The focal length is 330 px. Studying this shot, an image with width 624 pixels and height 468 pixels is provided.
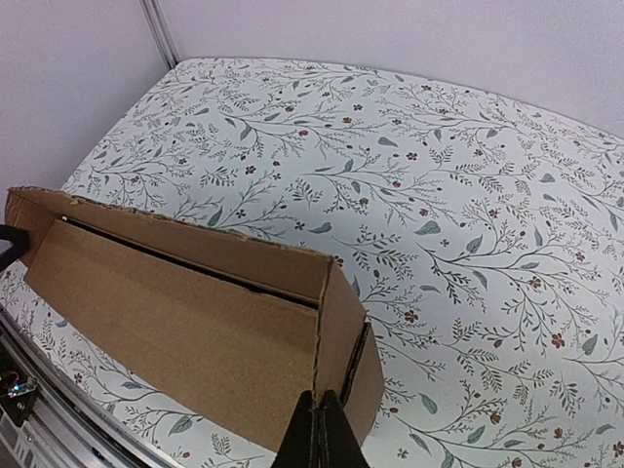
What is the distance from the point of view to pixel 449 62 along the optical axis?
528 millimetres

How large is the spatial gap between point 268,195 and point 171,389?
33.9cm

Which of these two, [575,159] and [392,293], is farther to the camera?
[575,159]

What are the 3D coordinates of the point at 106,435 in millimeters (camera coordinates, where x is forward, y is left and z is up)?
(283, 239, -235)

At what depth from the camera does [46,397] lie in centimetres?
30.7

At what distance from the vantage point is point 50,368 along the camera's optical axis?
33.0 cm

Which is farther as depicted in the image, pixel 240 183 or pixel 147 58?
pixel 147 58

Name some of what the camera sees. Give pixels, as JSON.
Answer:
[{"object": "box", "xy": [186, 327]}]

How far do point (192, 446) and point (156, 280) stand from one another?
240mm

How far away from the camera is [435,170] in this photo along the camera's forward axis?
0.44m

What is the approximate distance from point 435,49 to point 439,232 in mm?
367

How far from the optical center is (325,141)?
49.3cm

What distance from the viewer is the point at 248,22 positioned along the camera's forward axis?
0.61m

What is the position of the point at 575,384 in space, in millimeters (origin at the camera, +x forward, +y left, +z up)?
(259, -288, -168)

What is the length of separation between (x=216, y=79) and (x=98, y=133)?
300 millimetres

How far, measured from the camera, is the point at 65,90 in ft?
1.68

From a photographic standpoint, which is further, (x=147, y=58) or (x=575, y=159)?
(x=147, y=58)

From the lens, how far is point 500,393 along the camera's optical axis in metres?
0.27
